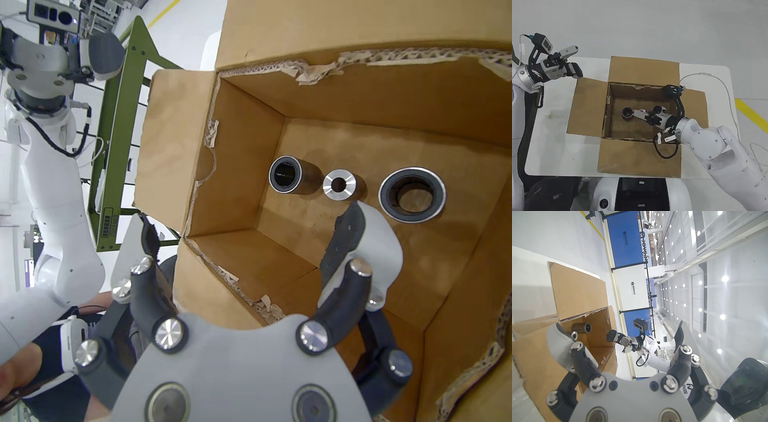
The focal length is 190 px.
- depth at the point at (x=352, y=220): 9.0 cm
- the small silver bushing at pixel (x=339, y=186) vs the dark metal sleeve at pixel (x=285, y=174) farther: the dark metal sleeve
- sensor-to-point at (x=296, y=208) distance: 32.2 cm
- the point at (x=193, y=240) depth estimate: 27.7 cm
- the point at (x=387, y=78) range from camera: 12.7 cm
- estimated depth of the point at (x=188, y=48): 185.0 cm
